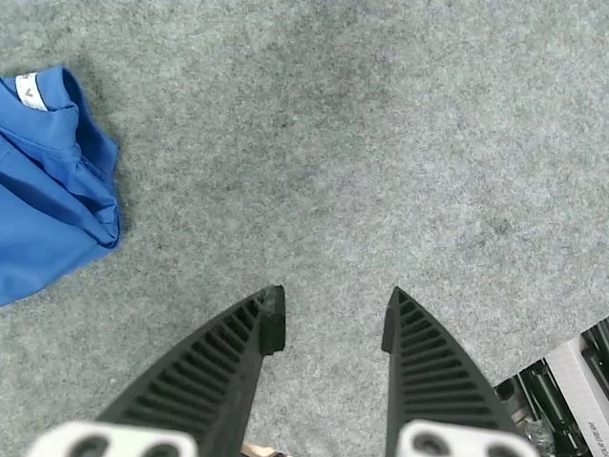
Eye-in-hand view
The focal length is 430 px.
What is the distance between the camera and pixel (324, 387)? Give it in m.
0.292 m
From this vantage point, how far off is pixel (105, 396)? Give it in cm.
27.1 cm
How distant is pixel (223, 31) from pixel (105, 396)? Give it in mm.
242 mm
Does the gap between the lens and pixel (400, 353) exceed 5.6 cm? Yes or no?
Yes
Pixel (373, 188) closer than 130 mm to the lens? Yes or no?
No
